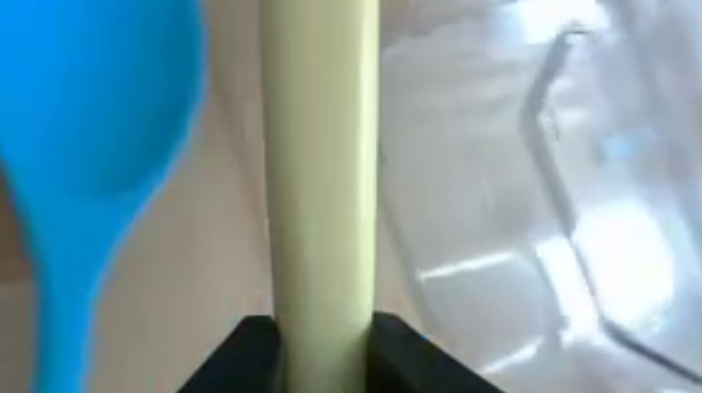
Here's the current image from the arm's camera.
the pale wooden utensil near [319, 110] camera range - 9 centimeters
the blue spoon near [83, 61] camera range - 19 centimeters
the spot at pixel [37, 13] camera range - 19 centimeters
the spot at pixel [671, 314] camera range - 30 centimeters
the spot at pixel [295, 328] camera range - 9 centimeters
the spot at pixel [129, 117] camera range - 19 centimeters
